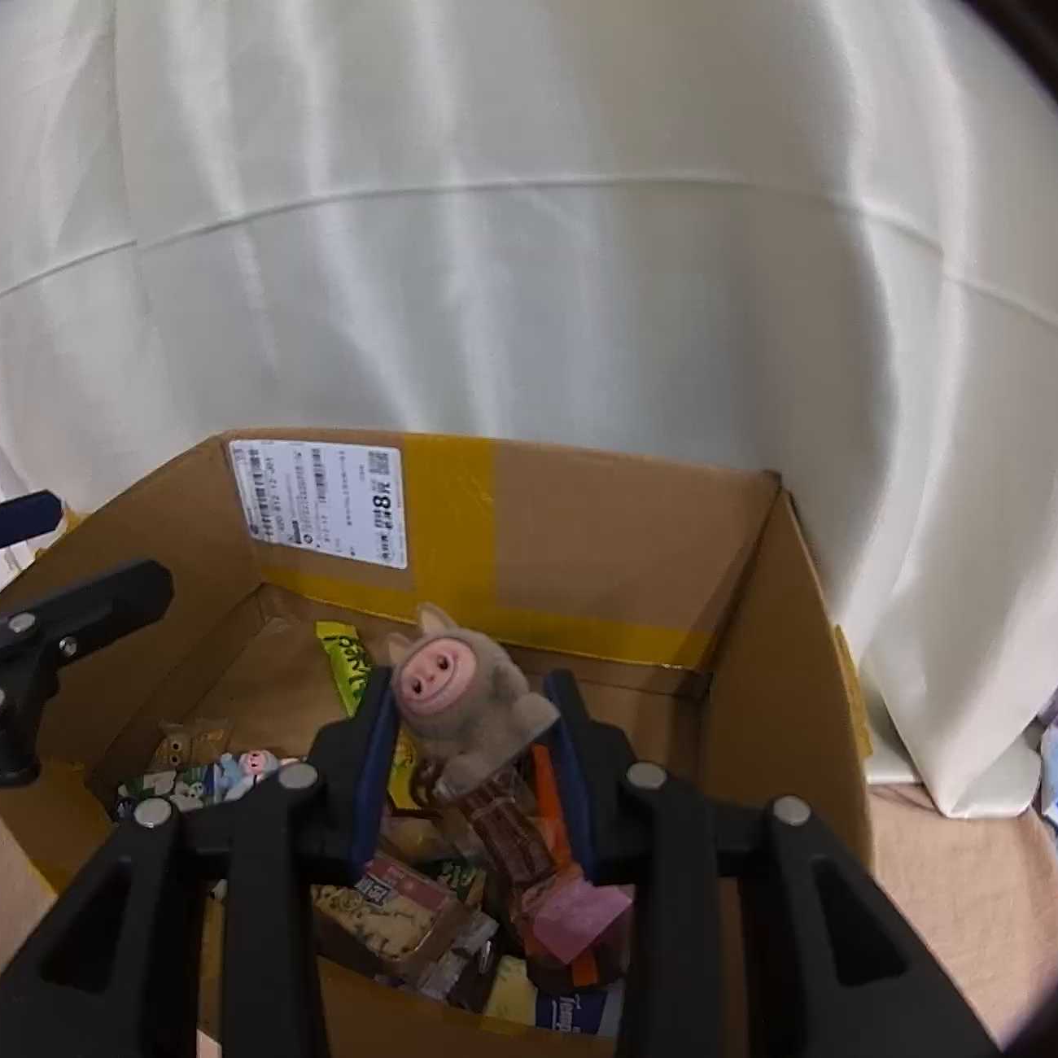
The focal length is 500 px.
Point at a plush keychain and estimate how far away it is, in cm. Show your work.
Position in the image: (467, 703)
Edge pixels: (411, 732), (504, 649)
Apparent size = √((504 − 411)² + (732 − 649)²) = 125 px
Physical size ≈ 2.8 cm
Depth = focal length × physical size ÷ apparent size = 500 × 2.8 ÷ 125 = 11.2 cm
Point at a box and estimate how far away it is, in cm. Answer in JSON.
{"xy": [666, 582], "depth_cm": 24.7}
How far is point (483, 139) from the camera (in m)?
0.175
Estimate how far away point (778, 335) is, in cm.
15.0
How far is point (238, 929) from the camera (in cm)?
4.3
